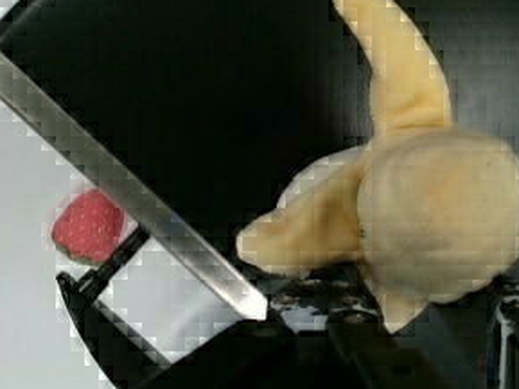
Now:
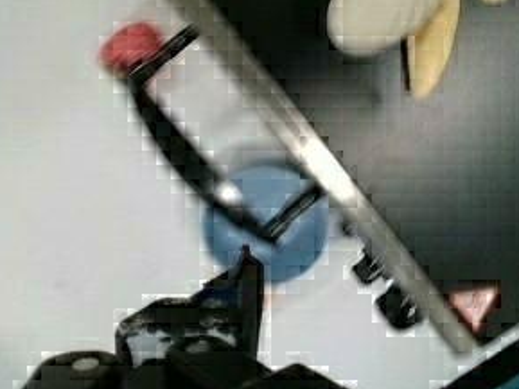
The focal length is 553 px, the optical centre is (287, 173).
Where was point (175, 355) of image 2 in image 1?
on the gripper
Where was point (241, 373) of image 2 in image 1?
on the gripper
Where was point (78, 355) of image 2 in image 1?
on the gripper
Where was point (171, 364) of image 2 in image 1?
on the gripper
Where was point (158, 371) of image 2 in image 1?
on the gripper
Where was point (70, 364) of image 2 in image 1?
on the gripper
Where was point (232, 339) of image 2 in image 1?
on the gripper
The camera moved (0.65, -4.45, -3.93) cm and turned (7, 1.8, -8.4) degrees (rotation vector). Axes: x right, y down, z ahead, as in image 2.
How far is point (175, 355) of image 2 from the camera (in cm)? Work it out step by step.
Match in image 1: it moves with the camera, so can't triangulate
Depth ≈ 9.8 cm
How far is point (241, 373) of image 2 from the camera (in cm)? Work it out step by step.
Match in image 1: it moves with the camera, so can't triangulate
Depth ≈ 9.1 cm
